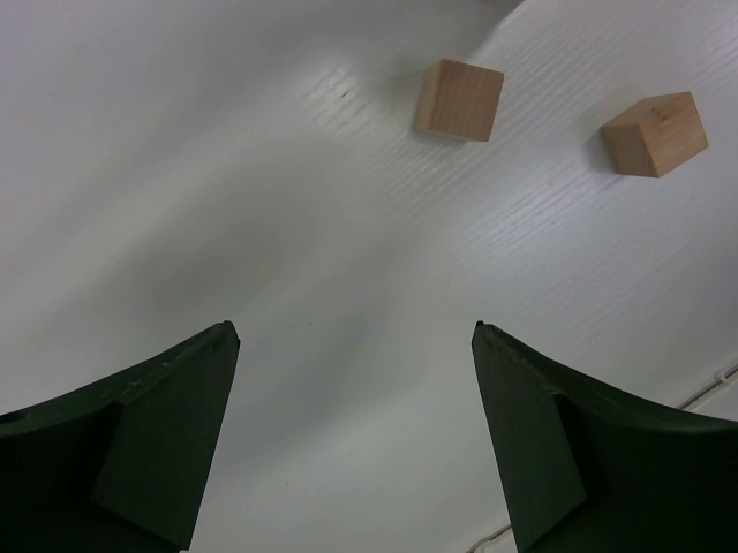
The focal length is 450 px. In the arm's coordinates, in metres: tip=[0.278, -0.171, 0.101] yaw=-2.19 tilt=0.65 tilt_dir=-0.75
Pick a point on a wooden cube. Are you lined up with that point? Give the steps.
Wooden cube: pixel (654, 135)
Where the gripper would land, going straight down: (341, 271)
Offset right in the image ≈ 0.148 m
Offset up in the image ≈ 0.068 m
Image right, in the arm's axes = (cos(yaw), sin(yaw)) = (cos(-2.19), sin(-2.19)) = (-0.580, -0.814)
Image up, in the arm's axes = (-sin(yaw), cos(yaw)) = (0.814, -0.580)
Move = offset right × image right + offset up × image up = 0.148 × (-0.580, -0.814) + 0.068 × (0.814, -0.580) = (-0.030, -0.160) m
Target = tip + move = (0.278, -0.171) + (-0.030, -0.160) = (0.248, -0.331) m
Length of the move = √((-0.030)² + (-0.160)²) = 0.163 m
Lined up (within 0.02 m)? 0.163 ≥ 0.02, so no
